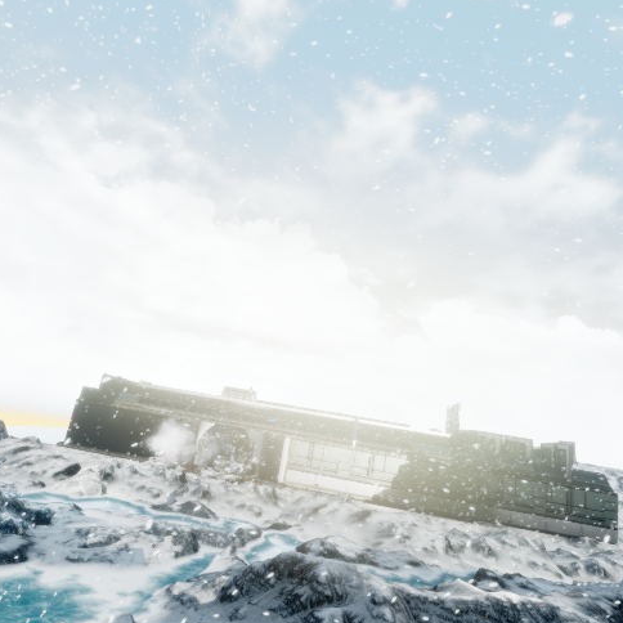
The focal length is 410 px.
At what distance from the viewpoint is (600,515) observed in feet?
72.0

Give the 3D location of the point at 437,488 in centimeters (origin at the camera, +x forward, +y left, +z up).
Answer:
(2298, -709, -1026)

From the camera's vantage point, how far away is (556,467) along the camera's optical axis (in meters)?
23.8

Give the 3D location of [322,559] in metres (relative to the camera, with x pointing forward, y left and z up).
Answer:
(9.79, -0.26, -6.16)

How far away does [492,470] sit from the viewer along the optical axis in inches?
918

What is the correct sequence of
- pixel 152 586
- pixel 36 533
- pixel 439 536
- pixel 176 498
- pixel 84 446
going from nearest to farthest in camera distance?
pixel 152 586 < pixel 36 533 < pixel 439 536 < pixel 176 498 < pixel 84 446

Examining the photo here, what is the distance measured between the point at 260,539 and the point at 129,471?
341 inches

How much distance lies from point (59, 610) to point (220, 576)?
3.59 meters

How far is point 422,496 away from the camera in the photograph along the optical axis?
2292 centimetres

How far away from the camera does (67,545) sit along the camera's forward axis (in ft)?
37.2

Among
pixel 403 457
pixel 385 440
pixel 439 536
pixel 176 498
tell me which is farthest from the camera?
pixel 385 440

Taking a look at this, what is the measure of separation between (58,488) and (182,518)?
576cm

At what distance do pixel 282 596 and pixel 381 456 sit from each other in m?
16.0

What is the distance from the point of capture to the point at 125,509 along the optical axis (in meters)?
17.6

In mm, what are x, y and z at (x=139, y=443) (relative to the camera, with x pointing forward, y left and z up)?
(25135, 10737, -8502)

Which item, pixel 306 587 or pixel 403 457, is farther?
pixel 403 457

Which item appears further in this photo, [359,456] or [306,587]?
[359,456]

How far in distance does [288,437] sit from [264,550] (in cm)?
967

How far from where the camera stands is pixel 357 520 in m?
19.0

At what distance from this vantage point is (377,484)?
76.4 feet

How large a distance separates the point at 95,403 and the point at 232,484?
35.7 ft

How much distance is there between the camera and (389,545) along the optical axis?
17.1 m
